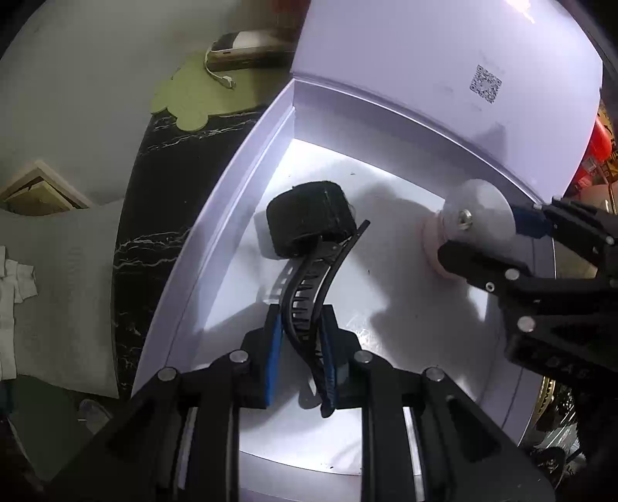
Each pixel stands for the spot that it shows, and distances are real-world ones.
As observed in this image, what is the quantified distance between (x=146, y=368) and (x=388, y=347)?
0.431 feet

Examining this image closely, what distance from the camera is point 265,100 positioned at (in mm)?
184

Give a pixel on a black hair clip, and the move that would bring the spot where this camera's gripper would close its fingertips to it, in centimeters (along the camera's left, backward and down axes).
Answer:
[309,294], offset (-0.4, 1.2, -1.1)

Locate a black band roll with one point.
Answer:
(309,222)

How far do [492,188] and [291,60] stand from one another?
8.79 inches

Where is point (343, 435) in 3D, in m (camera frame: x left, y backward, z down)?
(-0.026, -0.112, 0.118)

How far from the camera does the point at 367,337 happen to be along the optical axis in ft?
0.434

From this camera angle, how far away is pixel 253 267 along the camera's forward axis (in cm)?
13.9

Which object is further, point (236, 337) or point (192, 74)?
point (192, 74)

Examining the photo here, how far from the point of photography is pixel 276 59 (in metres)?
0.191

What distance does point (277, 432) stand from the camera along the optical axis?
111mm

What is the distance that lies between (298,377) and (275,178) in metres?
0.128

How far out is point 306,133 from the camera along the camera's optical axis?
161 mm

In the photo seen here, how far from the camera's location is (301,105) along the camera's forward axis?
0.137 m

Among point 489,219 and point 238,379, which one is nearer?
point 238,379

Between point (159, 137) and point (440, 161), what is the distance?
0.755 feet

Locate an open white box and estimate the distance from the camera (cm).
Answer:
(216,216), 10.2 cm

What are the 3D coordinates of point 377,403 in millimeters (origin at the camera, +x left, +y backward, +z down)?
(-21, -53, 44)

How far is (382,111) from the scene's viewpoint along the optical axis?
120 millimetres

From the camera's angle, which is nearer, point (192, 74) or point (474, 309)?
point (474, 309)
